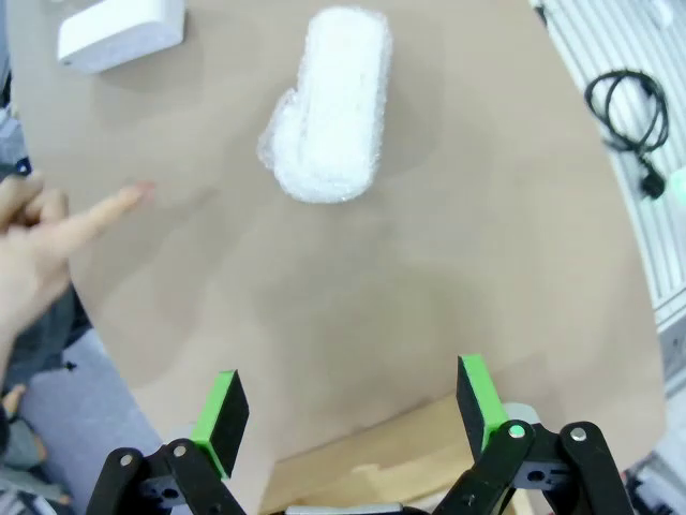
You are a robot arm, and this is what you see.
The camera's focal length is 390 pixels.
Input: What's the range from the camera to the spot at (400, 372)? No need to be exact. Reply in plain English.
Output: Around 15 in.
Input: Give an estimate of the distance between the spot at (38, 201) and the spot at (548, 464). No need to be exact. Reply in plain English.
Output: Just about 11 in.
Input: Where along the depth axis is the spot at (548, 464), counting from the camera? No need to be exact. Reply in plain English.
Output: Roughly 3 in.
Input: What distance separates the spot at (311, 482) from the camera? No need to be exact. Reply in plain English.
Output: I'd say 13 in.
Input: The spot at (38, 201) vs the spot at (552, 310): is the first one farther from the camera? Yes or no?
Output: no
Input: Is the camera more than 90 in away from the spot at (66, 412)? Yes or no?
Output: no
